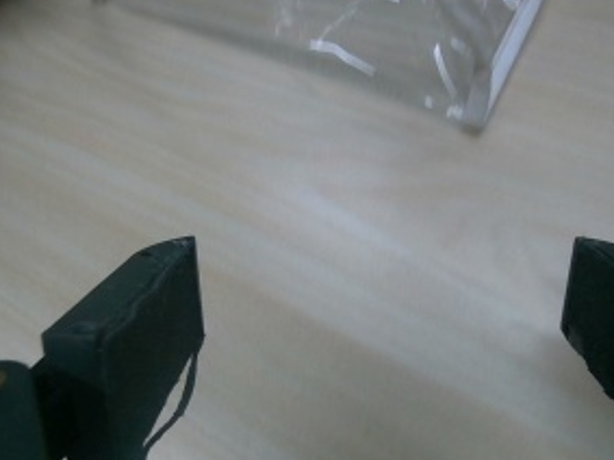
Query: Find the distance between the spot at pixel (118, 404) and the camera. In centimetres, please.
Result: 6.6 centimetres
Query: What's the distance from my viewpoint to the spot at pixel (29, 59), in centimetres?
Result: 26.7 centimetres
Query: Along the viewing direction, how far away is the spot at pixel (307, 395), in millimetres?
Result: 163 millimetres
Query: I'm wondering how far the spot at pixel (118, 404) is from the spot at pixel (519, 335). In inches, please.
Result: 5.6 inches
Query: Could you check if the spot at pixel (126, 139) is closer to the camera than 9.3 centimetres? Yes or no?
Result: No
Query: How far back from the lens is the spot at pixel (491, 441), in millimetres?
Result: 149 millimetres
